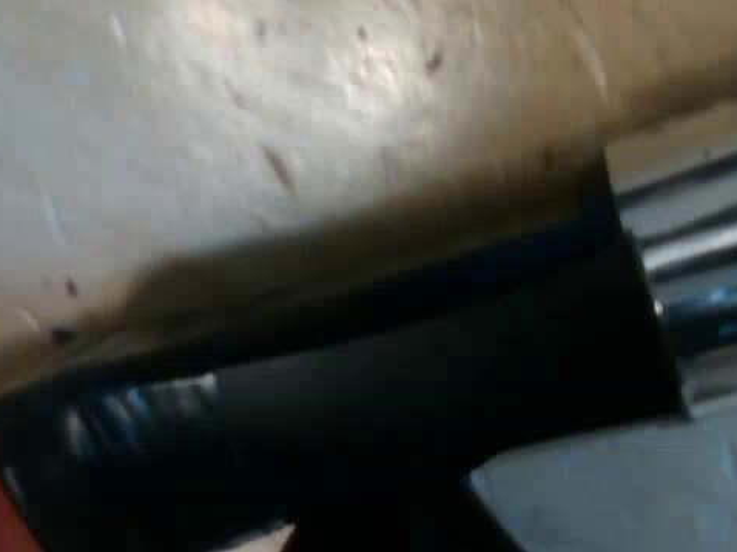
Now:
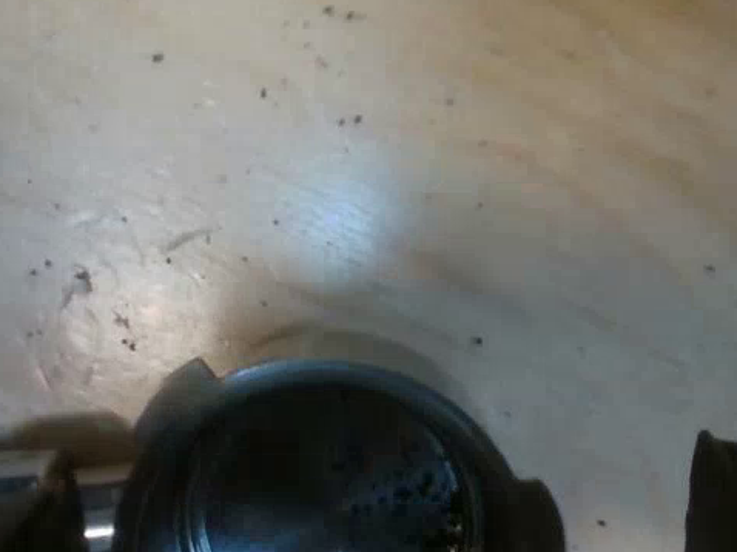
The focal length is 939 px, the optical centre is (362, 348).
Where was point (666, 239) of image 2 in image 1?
out of view
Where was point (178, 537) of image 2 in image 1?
out of view
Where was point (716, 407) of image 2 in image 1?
out of view
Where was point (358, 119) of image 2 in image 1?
out of view
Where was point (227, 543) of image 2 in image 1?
out of view
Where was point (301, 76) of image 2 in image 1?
out of view
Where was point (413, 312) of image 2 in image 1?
out of view
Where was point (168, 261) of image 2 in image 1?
out of view
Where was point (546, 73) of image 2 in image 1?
out of view
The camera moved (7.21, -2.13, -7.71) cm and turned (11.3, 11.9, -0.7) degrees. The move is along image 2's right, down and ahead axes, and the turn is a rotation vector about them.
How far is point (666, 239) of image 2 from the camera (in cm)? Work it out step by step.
In image 1: out of view, so can't triangulate
Depth by eye: about 15.5 cm
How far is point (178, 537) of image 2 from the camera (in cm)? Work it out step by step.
In image 1: out of view, so can't triangulate
Depth by eye: about 13.7 cm
